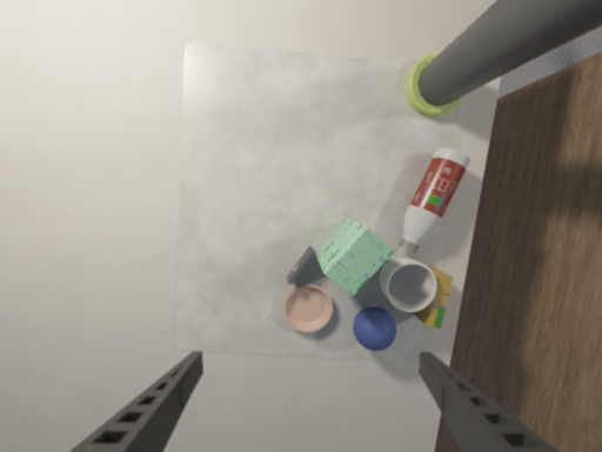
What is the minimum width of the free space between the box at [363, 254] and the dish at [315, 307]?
Roughly 32 millimetres

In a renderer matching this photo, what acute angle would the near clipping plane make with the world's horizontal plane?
Roughly 7°

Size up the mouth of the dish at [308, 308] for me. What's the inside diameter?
Roughly 73 millimetres

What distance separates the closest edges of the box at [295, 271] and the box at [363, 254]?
Roughly 10 millimetres

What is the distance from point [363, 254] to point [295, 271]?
Roughly 123 millimetres

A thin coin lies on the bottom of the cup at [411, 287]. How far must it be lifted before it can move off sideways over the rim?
Roughly 63 millimetres

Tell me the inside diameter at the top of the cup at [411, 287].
Roughly 67 millimetres

